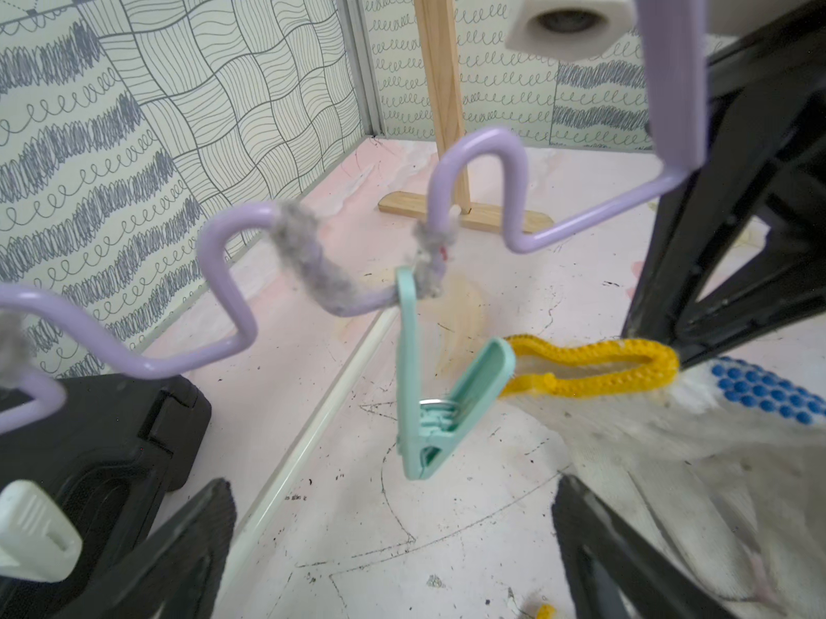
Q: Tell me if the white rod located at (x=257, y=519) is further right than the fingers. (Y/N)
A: N
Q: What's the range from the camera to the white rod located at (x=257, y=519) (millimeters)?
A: It's roughly 227mm from the lens.
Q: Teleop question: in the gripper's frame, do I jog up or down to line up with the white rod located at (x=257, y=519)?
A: Shift down.
